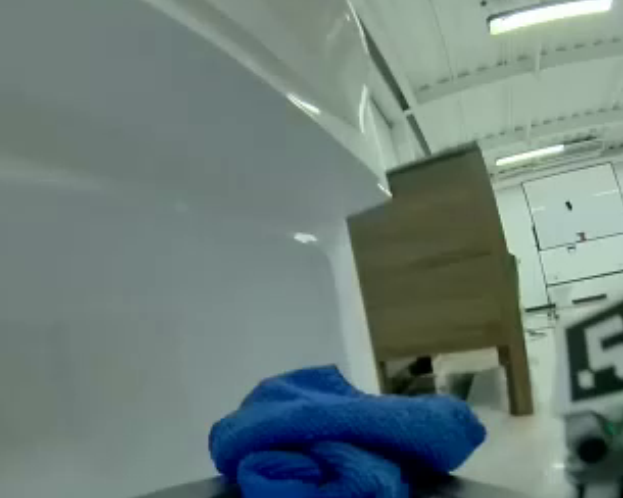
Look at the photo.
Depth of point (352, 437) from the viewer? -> 6.4 centimetres or so.
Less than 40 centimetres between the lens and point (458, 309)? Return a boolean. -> false
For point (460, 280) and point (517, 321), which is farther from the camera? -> Point (460, 280), I'd say.
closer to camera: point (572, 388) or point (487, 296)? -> Pretty sure it's point (572, 388).
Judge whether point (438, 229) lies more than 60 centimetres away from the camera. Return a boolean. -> true
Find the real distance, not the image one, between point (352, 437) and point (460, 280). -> I get 86.5 centimetres.
